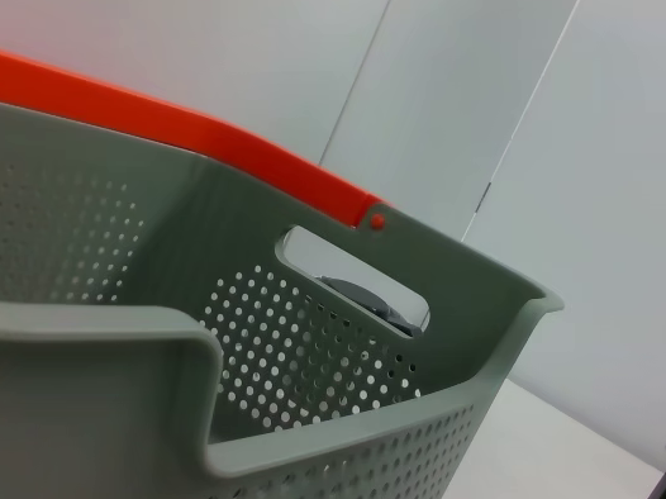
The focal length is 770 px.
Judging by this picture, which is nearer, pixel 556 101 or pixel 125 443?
pixel 125 443

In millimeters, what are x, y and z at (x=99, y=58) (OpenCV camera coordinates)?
(-134, -110, 448)

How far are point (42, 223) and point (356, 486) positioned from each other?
0.823ft

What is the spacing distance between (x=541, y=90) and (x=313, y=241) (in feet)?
1.272

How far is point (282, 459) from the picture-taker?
0.189 meters

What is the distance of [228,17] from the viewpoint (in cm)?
51.1

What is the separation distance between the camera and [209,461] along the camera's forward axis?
168 mm

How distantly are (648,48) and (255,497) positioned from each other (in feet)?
2.680

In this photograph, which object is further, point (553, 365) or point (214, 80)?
point (553, 365)

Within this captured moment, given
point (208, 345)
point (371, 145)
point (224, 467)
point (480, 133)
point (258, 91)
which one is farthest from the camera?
point (480, 133)

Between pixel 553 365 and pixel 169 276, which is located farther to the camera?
pixel 553 365

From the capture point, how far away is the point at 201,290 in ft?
1.627

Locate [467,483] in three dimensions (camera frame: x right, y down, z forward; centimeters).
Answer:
(10.5, 18.2, 60.4)

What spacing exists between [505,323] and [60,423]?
293mm

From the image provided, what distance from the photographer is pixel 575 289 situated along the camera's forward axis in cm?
91.5

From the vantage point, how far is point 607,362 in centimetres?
89.9

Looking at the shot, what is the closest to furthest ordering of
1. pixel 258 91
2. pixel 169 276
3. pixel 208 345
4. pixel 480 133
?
pixel 208 345 → pixel 169 276 → pixel 258 91 → pixel 480 133

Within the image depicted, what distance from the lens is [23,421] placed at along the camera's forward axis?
5.18 inches

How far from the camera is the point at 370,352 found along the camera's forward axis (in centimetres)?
44.5

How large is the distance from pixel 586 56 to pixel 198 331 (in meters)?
0.859

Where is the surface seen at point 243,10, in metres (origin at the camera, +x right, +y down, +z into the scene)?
(-0.060, -0.160, 0.519)

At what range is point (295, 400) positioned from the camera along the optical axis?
1.536 ft

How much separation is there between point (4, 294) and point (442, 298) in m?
0.237
